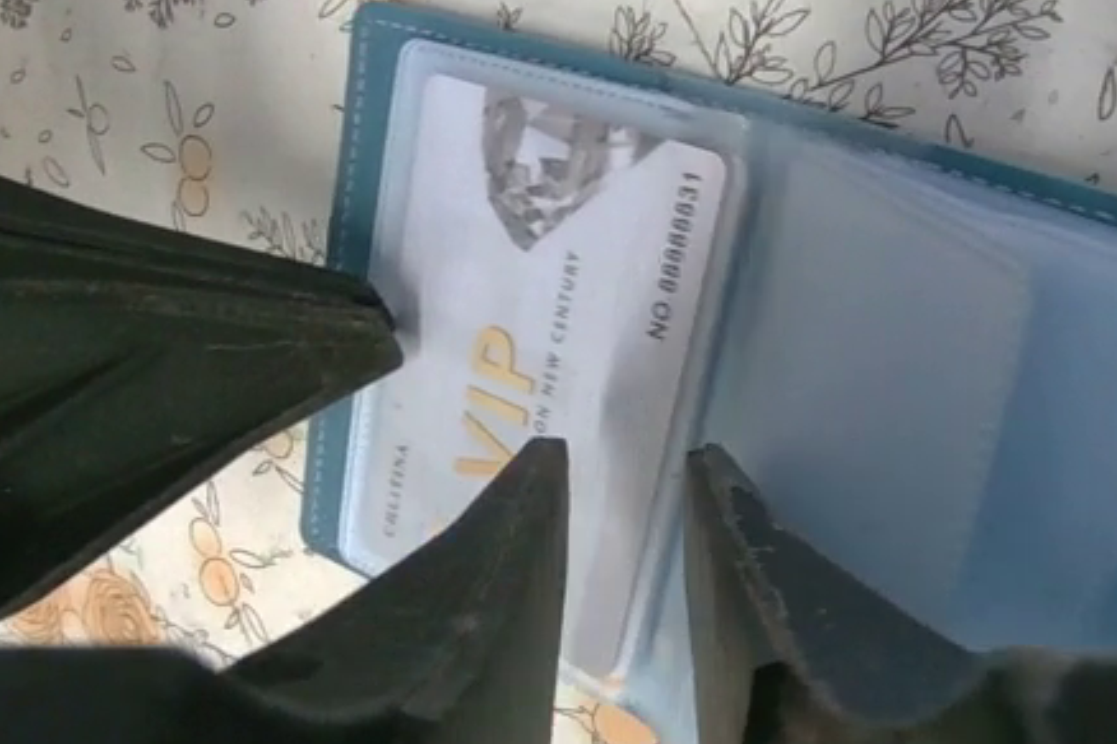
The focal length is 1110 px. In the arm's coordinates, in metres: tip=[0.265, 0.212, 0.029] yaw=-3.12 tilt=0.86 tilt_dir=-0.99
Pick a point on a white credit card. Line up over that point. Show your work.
White credit card: at (541, 256)
Where the gripper would land: (708, 426)
Gap right in the image ≈ -0.022 m
Gap up in the image ≈ 0.025 m
Image right, in the arm's axes = (cos(yaw), sin(yaw)) = (cos(-3.12), sin(-3.12)) = (-1.000, -0.022)
Image up, in the arm's axes = (-sin(yaw), cos(yaw)) = (0.022, -1.000)
Move = gap right · image right + gap up · image up = -0.022 · (-1.000, -0.022) + 0.025 · (0.022, -1.000) = (0.023, -0.025) m
Goal = tip + move = (0.265, 0.212) + (0.023, -0.025) = (0.288, 0.187) m
Length of the move = √(0.023² + (-0.025)²) = 0.034 m
Already lined up (within 0.02 m)? 0.034 ≥ 0.02, so no
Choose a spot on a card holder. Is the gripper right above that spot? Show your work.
Card holder: at (1067, 396)
Where the gripper would land: (708, 426)
Gap right in the image ≈ 0.053 m
Gap up in the image ≈ 0.012 m
Image right, in the arm's axes = (cos(yaw), sin(yaw)) = (cos(-3.12), sin(-3.12)) = (-1.000, -0.022)
Image up, in the arm's axes = (-sin(yaw), cos(yaw)) = (0.022, -1.000)
Move = gap right · image right + gap up · image up = 0.053 · (-1.000, -0.022) + 0.012 · (0.022, -1.000) = (-0.053, -0.013) m
Goal = tip + move = (0.265, 0.212) + (-0.053, -0.013) = (0.212, 0.199) m
Length of the move = √((-0.053)² + (-0.013)²) = 0.055 m
Lined up (within 0.02 m)? 0.055 ≥ 0.02, so no
